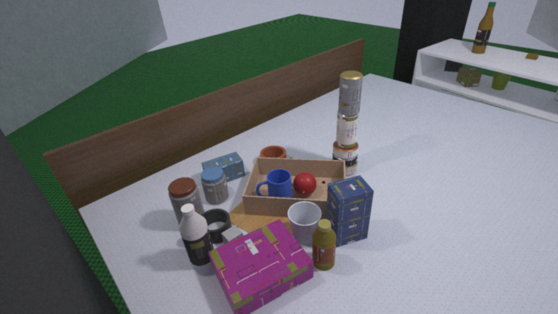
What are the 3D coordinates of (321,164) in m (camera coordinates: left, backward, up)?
(-0.143, -1.058, -0.024)

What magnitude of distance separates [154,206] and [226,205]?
0.239 meters

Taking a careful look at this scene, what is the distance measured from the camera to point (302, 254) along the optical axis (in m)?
0.759

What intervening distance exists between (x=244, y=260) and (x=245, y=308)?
0.107 meters

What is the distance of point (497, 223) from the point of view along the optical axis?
0.881m

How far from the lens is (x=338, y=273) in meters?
0.785

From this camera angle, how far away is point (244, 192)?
0.942 m

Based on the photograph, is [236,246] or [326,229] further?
[236,246]

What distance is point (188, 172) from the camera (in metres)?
1.171

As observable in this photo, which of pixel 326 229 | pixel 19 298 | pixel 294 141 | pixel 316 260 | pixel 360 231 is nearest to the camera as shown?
pixel 19 298

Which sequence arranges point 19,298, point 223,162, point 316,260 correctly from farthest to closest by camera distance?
point 223,162 > point 316,260 > point 19,298

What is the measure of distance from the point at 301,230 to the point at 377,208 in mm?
280

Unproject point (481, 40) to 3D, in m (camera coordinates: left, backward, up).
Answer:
(-0.991, -1.549, 0.573)

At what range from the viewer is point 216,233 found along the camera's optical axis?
86.5 centimetres

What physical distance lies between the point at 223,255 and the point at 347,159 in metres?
0.520

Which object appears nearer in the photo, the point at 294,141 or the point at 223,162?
the point at 223,162

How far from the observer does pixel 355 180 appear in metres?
0.806

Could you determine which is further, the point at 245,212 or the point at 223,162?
the point at 223,162

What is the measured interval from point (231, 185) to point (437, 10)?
1492 millimetres

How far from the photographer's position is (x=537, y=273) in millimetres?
751

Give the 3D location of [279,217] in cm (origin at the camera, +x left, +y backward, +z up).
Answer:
(-0.1, -95.2, -18.1)

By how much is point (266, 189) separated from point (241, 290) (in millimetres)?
410

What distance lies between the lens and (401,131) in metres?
1.311
